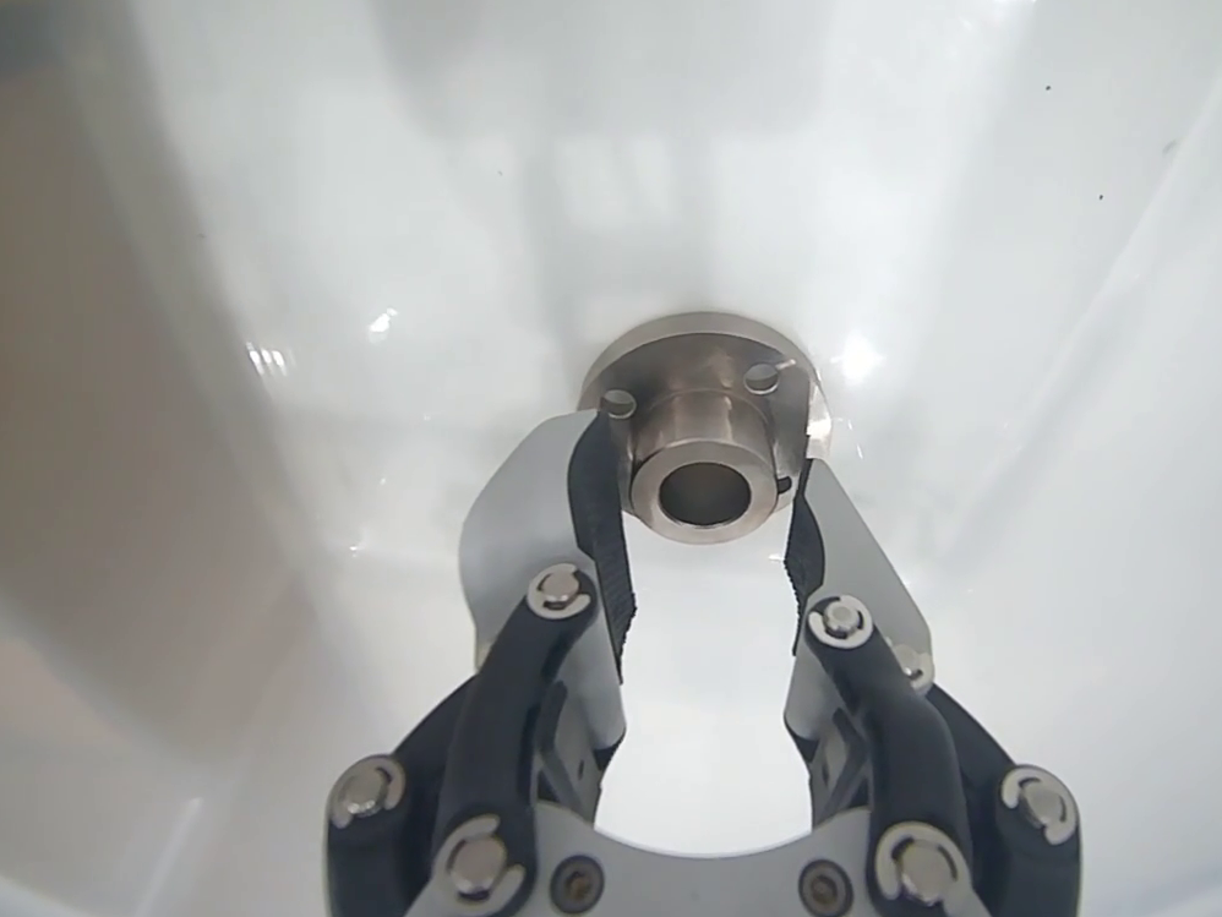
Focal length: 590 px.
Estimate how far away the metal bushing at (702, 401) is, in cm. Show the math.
True size ~ 4.9 cm
Opposite edges: (668, 319), (756, 527)
Size in the image = sqrt((756 - 668)**2 + (527 - 319)**2) = 226 px
Depth = focal length * true size / size in the image = 590 * 4.9 / 226 = 12.8 cm
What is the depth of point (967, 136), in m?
0.096
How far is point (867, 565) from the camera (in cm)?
10.2
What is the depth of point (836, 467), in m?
0.143
